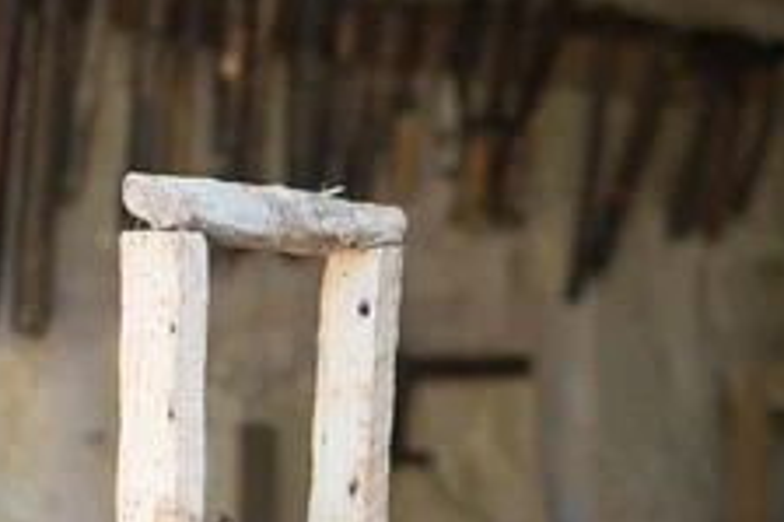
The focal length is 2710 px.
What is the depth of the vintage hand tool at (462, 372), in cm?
499.4
